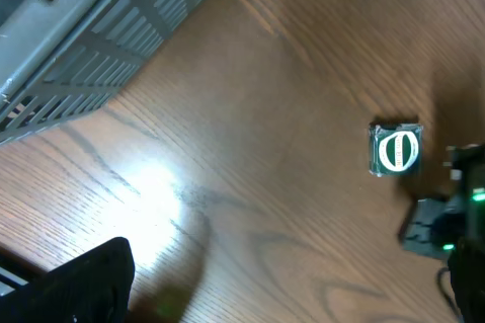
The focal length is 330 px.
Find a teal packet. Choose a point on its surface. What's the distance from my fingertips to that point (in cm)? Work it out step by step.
Where the fingertips would meet: pixel (285, 257), depth ≈ 9.5 cm
Teal packet: pixel (395, 140), depth ≈ 41.3 cm
Forward = object depth - fingertip depth = 41.3 - 9.5 = 31.8 cm
Right of the fingertips ≈ 13.5 cm
Down from the fingertips ≈ -3.5 cm
Total distance = √(forward² + right² + down²) = √(31.8² + 13.5² + (-3.5)²) = 34.7 cm
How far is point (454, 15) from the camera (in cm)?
44.5
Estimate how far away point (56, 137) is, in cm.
36.4
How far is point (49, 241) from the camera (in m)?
0.37
